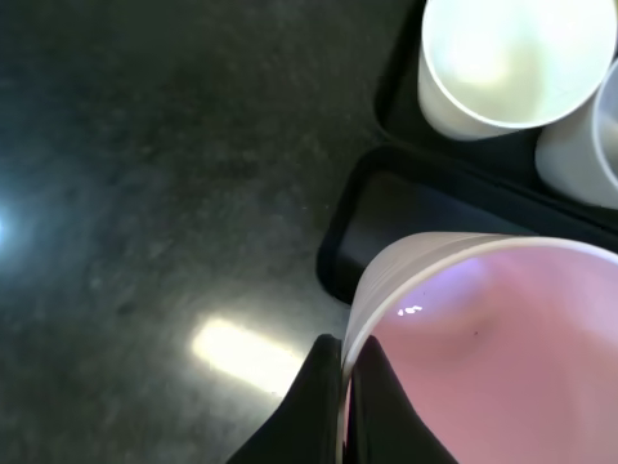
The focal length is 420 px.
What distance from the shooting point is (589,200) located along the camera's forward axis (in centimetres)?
19.2

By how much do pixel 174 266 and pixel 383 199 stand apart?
5.24 inches

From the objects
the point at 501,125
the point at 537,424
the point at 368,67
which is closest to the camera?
the point at 537,424

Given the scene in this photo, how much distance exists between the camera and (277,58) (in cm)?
25.3

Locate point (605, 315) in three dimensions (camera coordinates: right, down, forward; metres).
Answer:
(0.078, 0.022, 0.106)

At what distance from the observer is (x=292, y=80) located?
252 mm

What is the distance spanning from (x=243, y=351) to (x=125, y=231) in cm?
10.4

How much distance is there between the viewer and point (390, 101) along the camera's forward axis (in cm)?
24.7

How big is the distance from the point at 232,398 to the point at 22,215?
6.87 inches

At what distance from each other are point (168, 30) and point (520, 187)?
22.7 centimetres

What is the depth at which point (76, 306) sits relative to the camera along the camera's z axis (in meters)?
0.263

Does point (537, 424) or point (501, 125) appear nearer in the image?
point (537, 424)

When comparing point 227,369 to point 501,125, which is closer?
point 501,125

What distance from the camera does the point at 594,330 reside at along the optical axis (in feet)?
0.368

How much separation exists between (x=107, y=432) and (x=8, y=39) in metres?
0.255

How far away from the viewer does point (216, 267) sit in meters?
0.256

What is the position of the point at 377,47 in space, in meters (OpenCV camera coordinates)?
(0.042, -0.111, 0.248)

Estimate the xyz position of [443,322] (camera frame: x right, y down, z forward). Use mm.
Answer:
(51, 34, 157)

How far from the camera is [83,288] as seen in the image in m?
0.263

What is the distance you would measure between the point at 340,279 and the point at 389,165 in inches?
2.87

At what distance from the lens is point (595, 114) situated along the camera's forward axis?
0.155 meters

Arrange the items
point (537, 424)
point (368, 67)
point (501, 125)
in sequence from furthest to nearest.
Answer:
point (368, 67) → point (501, 125) → point (537, 424)
